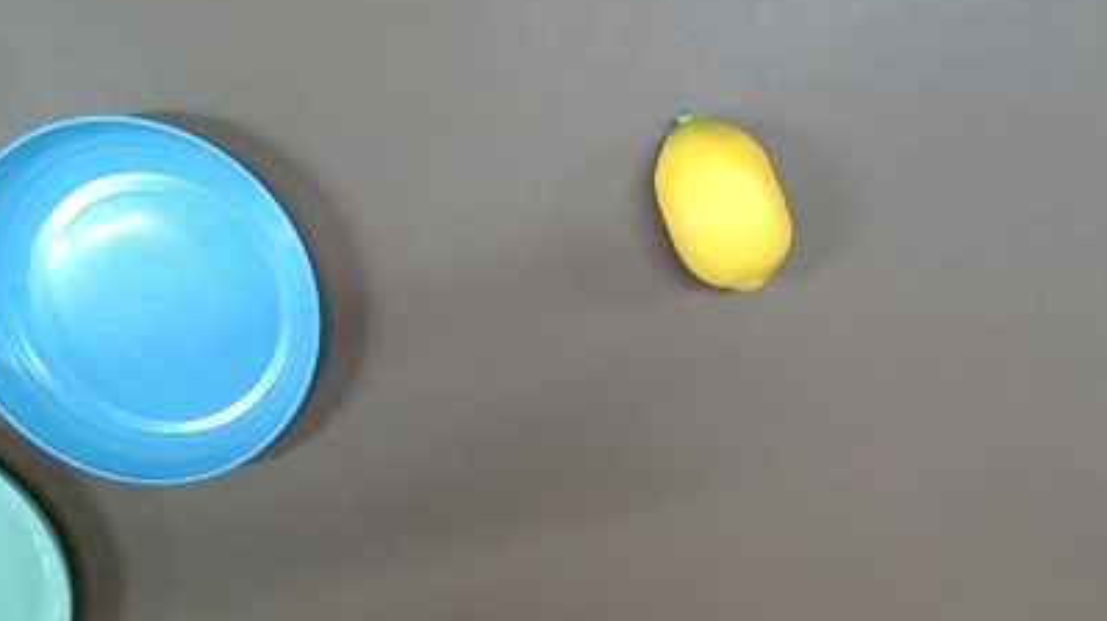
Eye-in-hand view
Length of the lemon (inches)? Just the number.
3.7
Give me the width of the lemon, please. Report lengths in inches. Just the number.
2.2
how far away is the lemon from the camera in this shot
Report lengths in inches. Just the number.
20.5
